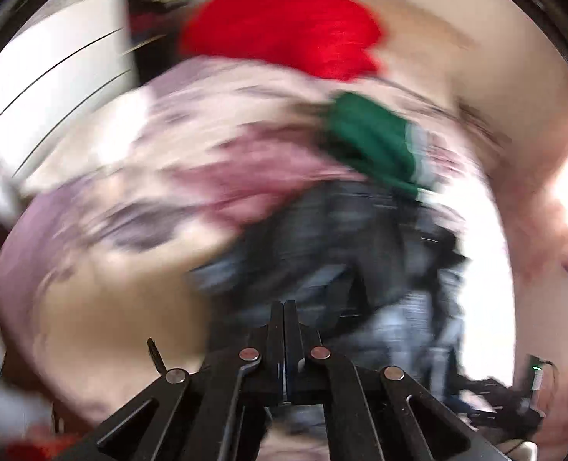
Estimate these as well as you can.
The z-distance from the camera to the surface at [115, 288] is 277 mm.
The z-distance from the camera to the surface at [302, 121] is 544 mm.
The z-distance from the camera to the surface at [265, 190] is 410 mm.
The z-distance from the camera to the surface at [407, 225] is 418 mm.
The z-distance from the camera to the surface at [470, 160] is 705 mm.
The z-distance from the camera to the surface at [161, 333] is 263 mm.
